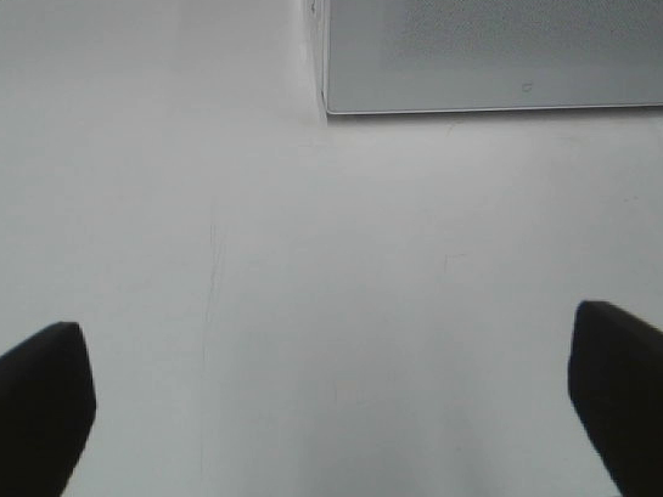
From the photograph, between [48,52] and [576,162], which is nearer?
[576,162]

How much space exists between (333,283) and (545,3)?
0.26m

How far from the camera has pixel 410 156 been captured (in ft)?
1.62

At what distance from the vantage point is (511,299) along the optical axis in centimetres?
41.1

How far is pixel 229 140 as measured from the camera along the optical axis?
0.51m

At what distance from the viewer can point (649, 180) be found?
0.48m

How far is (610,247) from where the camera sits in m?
0.44

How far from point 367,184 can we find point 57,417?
1.256 ft

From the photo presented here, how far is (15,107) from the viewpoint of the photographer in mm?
528

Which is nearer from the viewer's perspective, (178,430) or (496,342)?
(178,430)

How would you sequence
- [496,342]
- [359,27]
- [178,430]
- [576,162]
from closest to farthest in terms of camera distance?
[178,430] → [496,342] → [359,27] → [576,162]

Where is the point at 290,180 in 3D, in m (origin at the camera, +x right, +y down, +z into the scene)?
(-0.033, -0.055, 0.478)

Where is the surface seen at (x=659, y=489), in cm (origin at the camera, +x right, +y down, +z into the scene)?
(5.1, 3.8, 9.7)

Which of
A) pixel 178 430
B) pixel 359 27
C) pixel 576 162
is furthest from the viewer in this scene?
pixel 576 162

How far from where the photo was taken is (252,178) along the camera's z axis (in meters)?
0.48

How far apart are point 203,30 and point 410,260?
0.34 m

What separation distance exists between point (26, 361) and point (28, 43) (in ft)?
1.94

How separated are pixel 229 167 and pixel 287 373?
18.8cm

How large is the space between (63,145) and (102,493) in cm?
29.1

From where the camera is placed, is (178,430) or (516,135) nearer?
(178,430)

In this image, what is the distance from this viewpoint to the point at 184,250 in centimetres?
43.3

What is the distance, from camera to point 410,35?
1.474ft

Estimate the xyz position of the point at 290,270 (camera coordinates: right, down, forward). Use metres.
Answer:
(-0.029, 0.015, 0.424)
